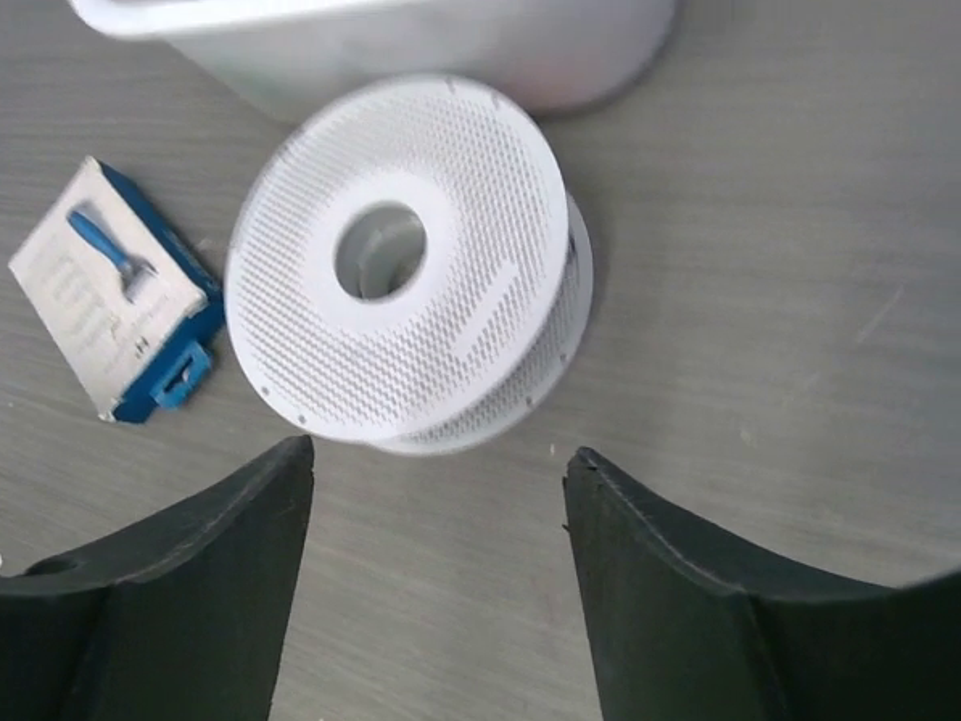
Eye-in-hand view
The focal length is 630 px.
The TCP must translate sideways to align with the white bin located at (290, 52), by 8.2 cm left.
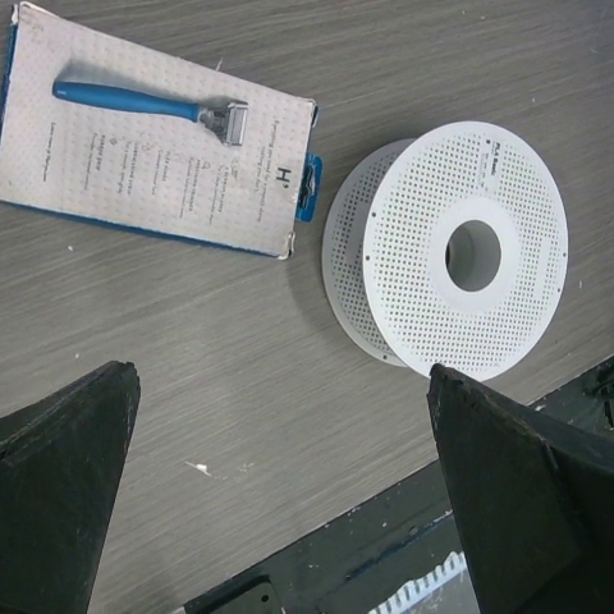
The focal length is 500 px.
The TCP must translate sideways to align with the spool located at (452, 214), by 12.2 cm right.
